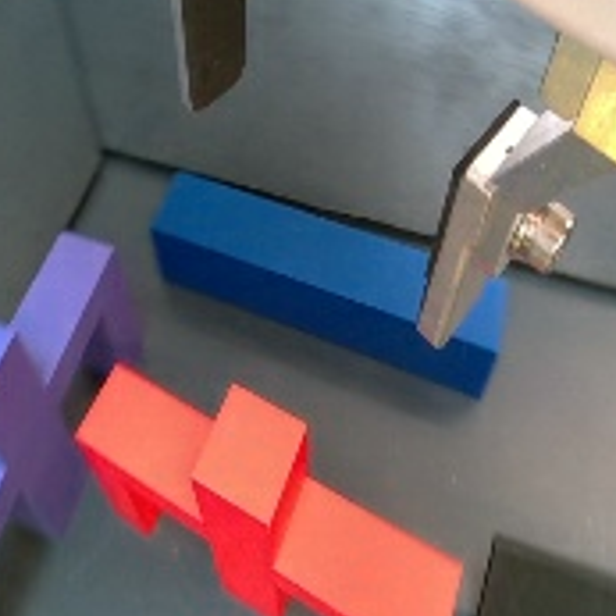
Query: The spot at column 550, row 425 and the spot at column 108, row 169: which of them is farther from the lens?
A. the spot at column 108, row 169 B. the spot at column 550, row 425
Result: A
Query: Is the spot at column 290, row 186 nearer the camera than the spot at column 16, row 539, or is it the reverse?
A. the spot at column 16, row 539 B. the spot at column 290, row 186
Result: A
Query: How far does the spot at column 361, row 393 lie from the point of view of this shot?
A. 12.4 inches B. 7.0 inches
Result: A
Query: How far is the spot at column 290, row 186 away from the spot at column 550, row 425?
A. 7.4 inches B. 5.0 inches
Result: A
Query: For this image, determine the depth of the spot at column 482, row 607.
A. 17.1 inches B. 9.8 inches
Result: B
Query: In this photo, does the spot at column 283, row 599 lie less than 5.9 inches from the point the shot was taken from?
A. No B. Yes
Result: A
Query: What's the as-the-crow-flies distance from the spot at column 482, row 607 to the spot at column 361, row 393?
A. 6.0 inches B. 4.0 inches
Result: B
